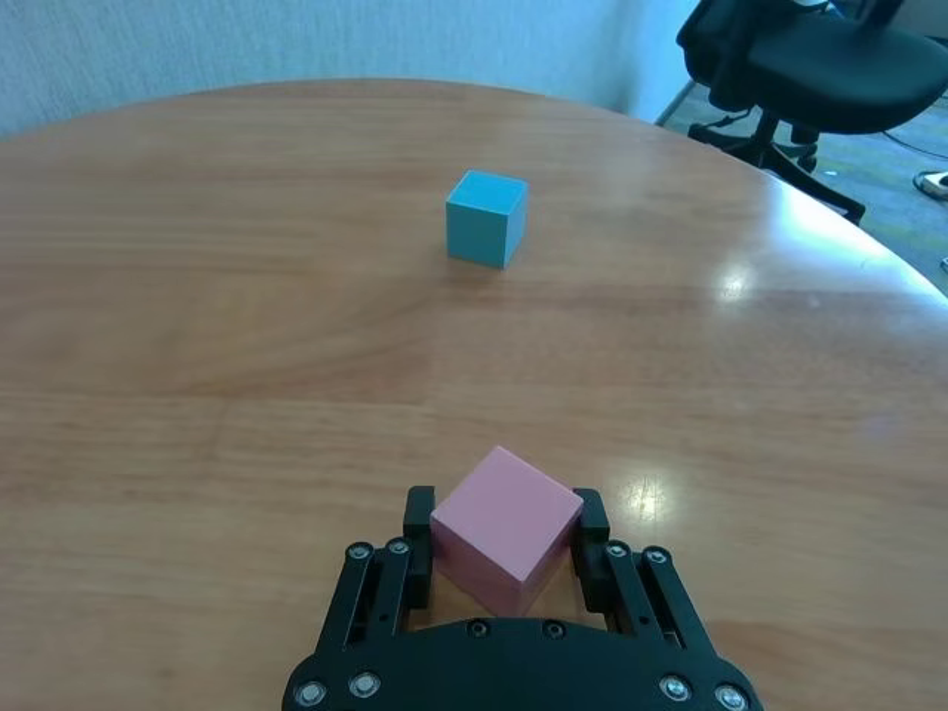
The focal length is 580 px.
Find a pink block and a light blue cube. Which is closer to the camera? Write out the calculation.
Pink block: at (501, 525), depth ≈ 15.7 cm
Light blue cube: at (485, 208), depth ≈ 25.8 cm
Compare the depths: 15.7 < 25.8
Closer to the camera: pink block
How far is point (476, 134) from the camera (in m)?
0.37
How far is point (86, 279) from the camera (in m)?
0.27
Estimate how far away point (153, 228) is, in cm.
29.8
